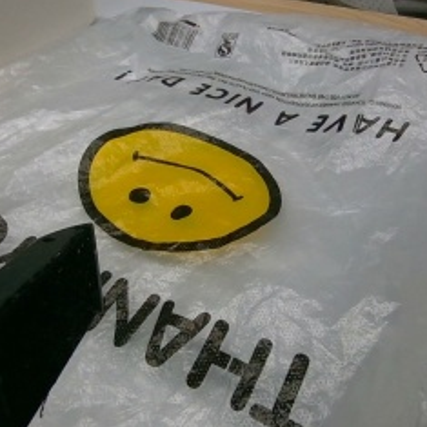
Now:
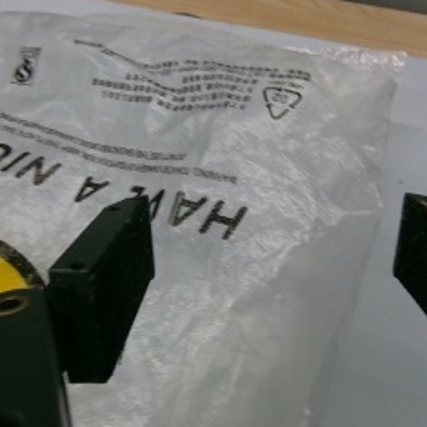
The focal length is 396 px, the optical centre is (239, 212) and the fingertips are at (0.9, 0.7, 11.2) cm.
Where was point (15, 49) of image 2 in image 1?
[218, 35]
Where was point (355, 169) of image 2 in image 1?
out of view
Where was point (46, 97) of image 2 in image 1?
[244, 63]
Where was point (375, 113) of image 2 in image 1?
out of view
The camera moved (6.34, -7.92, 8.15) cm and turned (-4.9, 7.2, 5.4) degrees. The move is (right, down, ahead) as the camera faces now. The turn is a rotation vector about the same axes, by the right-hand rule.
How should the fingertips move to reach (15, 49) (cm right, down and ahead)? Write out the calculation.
Match in image 1: (218, 35)
Lens distortion: small
Corrected for the turn = (218, 35) rotated by (4.9, -7.2, -5.4) degrees = (146, -6)
Parallax in x = 146 - 15 = 131 px
Pixels from centre = 146 - 239 = -93 px
Depth = (focal length * move right - pixels from centre * move ahead) / parallax = (396 * 6.34 - (-93) * 8.15) / 131 = (2510.64 - (-757.95)) / 131 = 3268.59 / 131 = 25.0 cm
Right of the camera: about -14.3 cm
Down from the camera: about -10.4 cm
Offset = (right, down, depth) - fingertips = (-14.3, -10.4, 25.0) - (0.9, 0.7, 11.2) = (-15.2, -11.1, 13.8) cm
Would closing now pinch that exact spot? no
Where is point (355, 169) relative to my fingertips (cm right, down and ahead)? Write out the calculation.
Match in image 1: out of view, so can't triangulate
Estimated depth: about 18.9 cm
Right of the camera = (x - centre x) * depth / focal length = (355 - 239) * 18.9 / 396 = 5.5 cm
Down from the camera = (y - centre y) * depth / focal length = (169 - 212) * 18.9 / 396 = -2.1 cm
Offset = (right, down, depth) - fingertips = (5.5, -2.1, 18.9) - (0.9, 0.7, 11.2) = (4.6, -2.8, 7.7) cm
Would closing now pinch that exact spot? no
